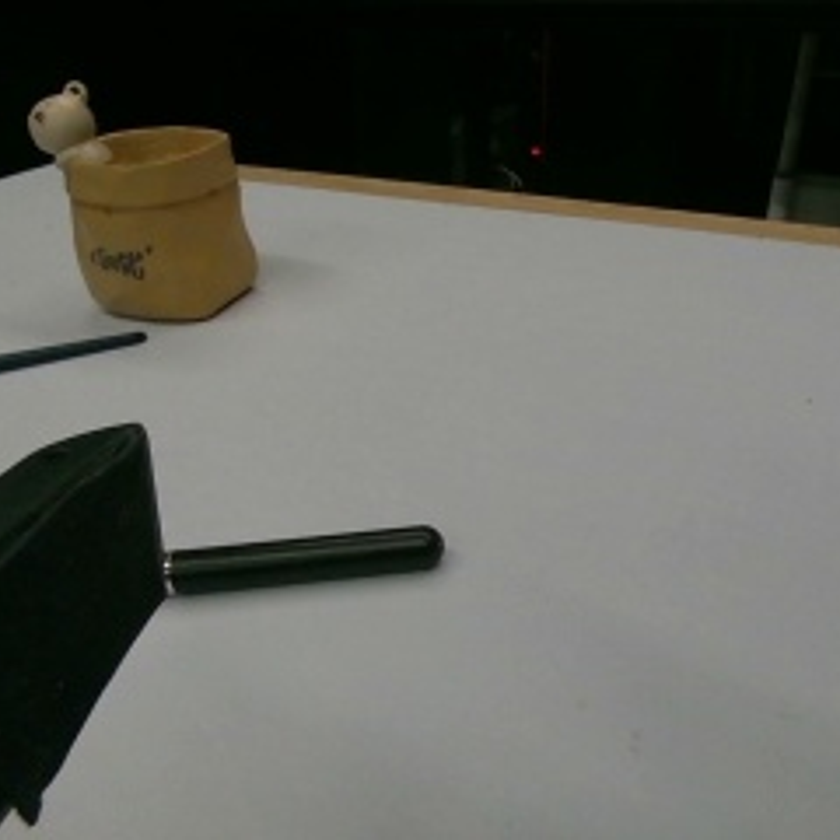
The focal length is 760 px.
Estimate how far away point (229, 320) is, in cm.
36.8
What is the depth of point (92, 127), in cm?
34.0
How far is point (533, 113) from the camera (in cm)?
202.0
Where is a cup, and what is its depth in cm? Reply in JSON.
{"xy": [166, 253], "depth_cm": 34.6}
